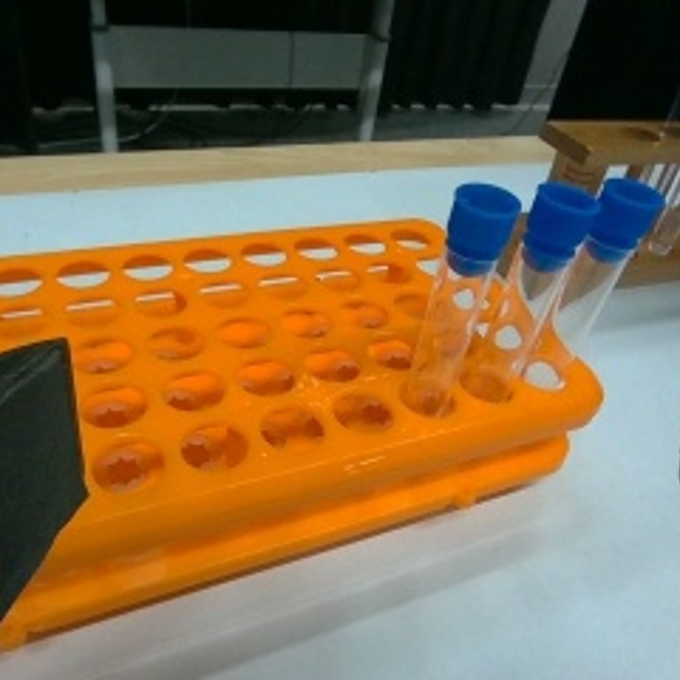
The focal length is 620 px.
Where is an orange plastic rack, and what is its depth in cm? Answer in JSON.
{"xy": [262, 457], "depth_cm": 16.4}
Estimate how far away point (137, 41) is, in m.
1.532
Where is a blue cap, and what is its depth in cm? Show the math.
Location: (562, 213)
Opposite edges: (533, 264), (576, 187)
Span in pixels = √((576 - 533)² + (264 - 187)²) = 88 px
Actual span ≈ 2.2 cm
Depth = focal length × actual span / span in pixels = 620 × 2.2 / 88 = 15.5 cm
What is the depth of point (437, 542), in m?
0.208
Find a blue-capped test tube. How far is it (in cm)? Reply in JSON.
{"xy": [488, 205], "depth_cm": 15.1}
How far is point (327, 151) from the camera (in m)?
0.511
